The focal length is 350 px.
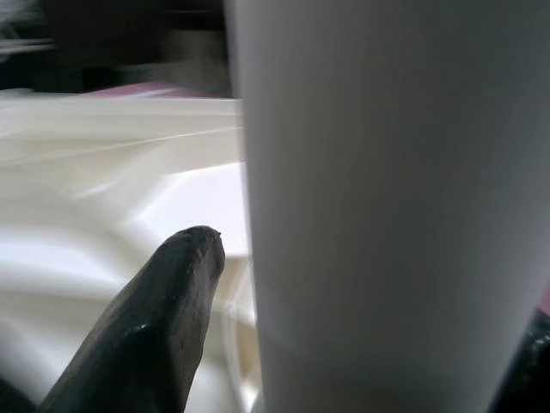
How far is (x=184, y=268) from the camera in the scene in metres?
0.072

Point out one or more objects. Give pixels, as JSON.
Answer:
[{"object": "leg", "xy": [387, 207]}]

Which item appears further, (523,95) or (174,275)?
(174,275)

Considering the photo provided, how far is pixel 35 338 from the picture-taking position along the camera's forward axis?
0.179m

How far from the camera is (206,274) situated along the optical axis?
0.081 meters

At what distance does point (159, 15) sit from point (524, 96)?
0.986 metres

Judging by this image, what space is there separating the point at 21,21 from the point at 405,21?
104.7 centimetres

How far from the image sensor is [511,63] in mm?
43

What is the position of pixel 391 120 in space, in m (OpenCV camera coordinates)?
(0.016, -0.011, 0.047)

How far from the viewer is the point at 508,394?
0.067 m

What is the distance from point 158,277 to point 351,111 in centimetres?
4.9

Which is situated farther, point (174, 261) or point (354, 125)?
point (174, 261)

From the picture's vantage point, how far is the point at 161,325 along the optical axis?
6.0 cm

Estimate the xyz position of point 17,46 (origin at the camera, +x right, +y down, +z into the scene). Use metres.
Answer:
(-0.617, -0.363, 0.819)

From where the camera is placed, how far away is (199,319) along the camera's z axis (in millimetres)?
75

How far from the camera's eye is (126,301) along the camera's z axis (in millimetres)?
63

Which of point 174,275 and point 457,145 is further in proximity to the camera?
point 174,275
